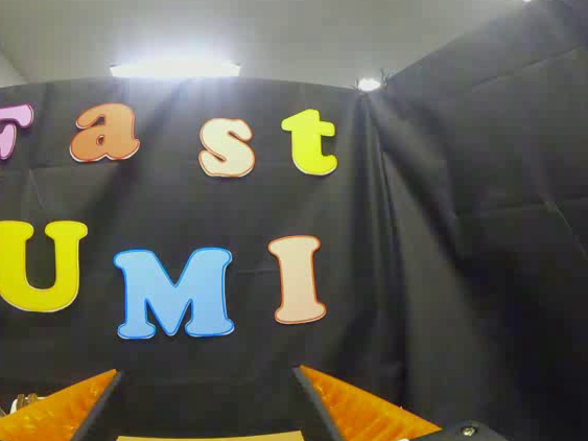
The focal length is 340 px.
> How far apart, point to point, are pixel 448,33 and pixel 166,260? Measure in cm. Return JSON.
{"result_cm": 296.2}
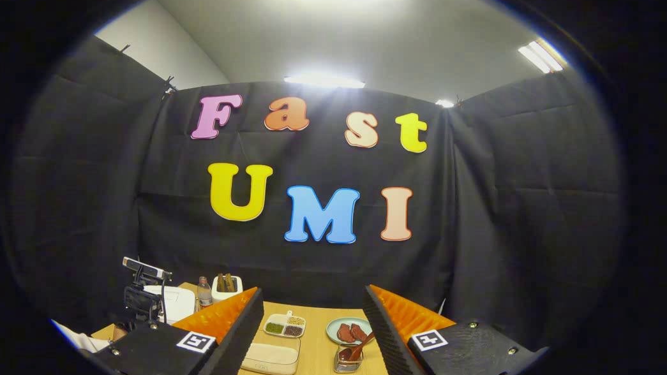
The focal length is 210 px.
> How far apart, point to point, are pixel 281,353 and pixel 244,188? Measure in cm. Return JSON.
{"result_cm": 81.8}
